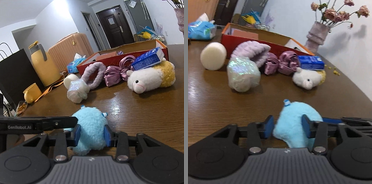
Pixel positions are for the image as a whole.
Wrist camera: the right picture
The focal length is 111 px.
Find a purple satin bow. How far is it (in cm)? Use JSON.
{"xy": [281, 62], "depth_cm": 30.6}
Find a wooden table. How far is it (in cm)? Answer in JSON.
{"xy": [200, 98], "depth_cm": 14.4}
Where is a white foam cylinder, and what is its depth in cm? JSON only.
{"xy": [213, 56], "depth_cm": 18.6}
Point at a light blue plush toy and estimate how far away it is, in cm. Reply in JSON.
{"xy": [297, 125], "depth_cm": 14.9}
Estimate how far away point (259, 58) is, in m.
0.252
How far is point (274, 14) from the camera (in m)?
1.763
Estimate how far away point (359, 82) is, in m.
0.643
